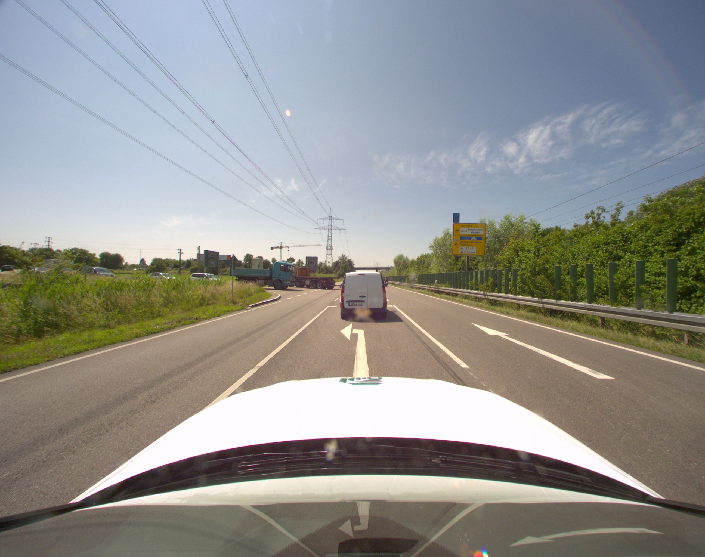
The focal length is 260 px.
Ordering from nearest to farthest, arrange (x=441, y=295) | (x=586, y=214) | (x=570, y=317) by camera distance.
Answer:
(x=570, y=317) < (x=586, y=214) < (x=441, y=295)

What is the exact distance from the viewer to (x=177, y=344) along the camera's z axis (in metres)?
6.22

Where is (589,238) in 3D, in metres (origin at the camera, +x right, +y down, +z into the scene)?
(10.22, -1.66, 11.63)

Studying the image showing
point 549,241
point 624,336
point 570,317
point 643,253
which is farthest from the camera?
point 549,241

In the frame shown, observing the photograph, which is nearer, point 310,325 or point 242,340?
point 242,340

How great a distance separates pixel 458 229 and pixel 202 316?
59.3 ft

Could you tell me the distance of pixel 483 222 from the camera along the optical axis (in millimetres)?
20473

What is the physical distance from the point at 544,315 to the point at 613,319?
242cm

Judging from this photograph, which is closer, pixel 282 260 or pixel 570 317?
pixel 570 317

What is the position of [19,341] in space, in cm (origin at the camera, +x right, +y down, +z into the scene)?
(-818, 154, 639)

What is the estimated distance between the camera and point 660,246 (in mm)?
8563

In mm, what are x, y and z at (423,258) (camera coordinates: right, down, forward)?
(10163, -2745, 40489)

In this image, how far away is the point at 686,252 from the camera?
788cm

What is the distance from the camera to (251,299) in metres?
15.7

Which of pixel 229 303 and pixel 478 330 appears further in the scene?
pixel 229 303

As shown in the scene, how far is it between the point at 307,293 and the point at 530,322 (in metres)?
21.2

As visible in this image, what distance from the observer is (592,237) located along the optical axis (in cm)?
1135

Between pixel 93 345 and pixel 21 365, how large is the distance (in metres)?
1.32

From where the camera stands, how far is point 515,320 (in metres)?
9.16

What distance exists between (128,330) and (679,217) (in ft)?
56.1

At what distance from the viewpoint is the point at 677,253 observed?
8.09m

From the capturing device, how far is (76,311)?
823cm

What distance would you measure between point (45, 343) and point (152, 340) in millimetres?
2332
